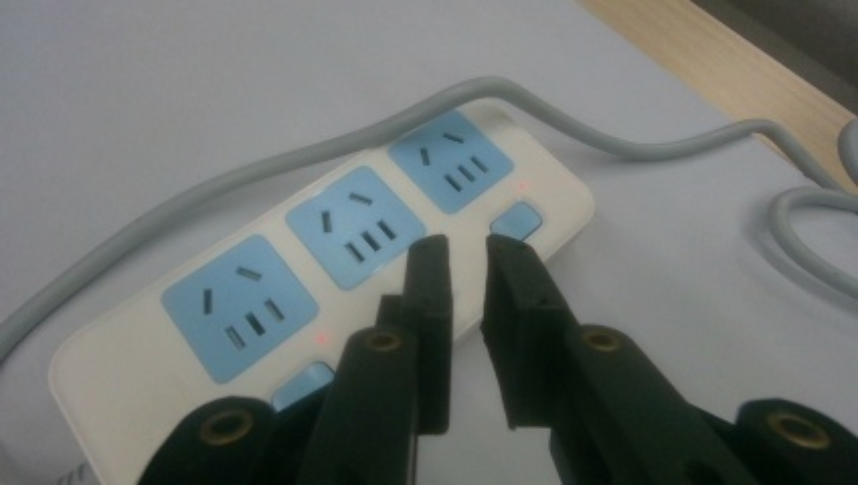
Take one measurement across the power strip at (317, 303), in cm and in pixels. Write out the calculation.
Actual size ≈ 16.4 cm
Edges: (85, 450), (550, 157)
Size in the image = √((550 − 85)² + (450 − 157)²) = 550 px
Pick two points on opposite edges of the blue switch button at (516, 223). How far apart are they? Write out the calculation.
Actual size ≈ 1.1 cm
Edges: (505, 213), (528, 235)
Size in the image = √((528 − 505)² + (235 − 213)²) = 32 px
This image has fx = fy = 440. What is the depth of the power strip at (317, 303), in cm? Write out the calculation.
Depth = focal length × actual size / size in the image = 440 × 16.4 / 550 = 13.1 cm
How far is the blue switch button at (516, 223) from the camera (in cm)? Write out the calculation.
Depth = focal length × actual size / size in the image = 440 × 1.1 / 32 = 15.1 cm
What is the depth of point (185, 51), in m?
0.20
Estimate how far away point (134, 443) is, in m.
0.11
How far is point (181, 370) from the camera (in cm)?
11.9
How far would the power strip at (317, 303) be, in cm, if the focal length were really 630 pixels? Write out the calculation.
Depth = focal length × actual size / size in the image = 630 × 16.4 / 550 = 18.8 cm
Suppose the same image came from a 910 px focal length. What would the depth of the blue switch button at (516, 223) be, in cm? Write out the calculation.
Depth = focal length × actual size / size in the image = 910 × 1.1 / 32 = 31.3 cm
